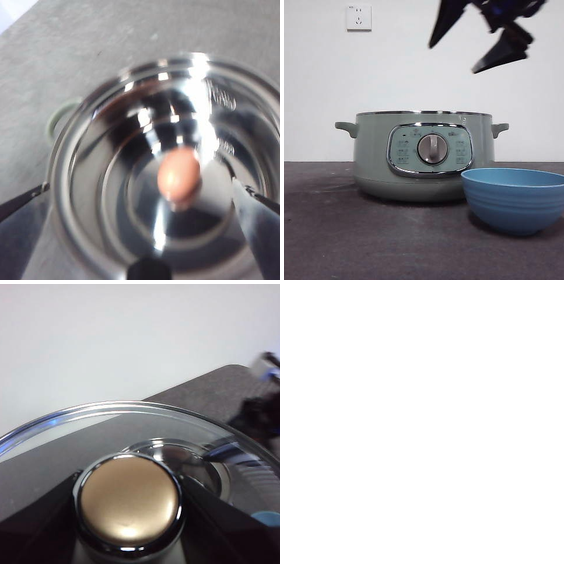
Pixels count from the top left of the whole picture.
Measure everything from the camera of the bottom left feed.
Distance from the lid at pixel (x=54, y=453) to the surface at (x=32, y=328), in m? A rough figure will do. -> ~0.33 m
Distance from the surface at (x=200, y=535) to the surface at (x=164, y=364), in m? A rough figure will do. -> ~0.95 m
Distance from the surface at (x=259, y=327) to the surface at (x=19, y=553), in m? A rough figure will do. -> ~1.34 m
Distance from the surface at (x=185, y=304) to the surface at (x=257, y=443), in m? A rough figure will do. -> ~0.84 m
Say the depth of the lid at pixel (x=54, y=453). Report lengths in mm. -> Around 692 mm.
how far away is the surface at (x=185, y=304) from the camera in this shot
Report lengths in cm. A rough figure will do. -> The surface at (x=185, y=304) sits about 92 cm away.
